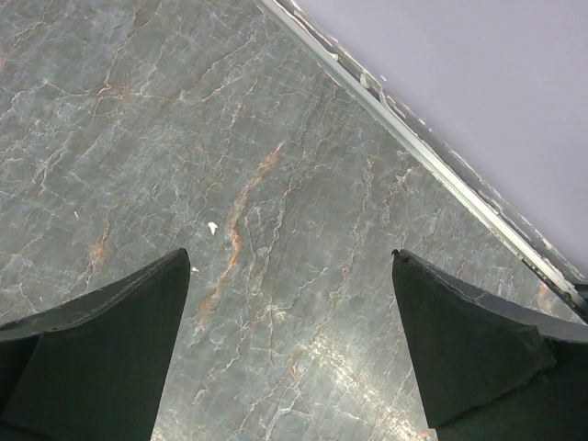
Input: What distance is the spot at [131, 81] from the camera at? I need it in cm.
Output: 32.6cm
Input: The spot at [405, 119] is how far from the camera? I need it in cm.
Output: 39.4cm
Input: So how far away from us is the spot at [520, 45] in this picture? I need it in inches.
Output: 9.8in
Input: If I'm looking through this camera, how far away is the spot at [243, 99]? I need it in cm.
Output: 33.4cm
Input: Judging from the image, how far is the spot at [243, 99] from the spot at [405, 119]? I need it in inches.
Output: 7.1in
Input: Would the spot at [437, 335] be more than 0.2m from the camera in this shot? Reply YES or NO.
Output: NO
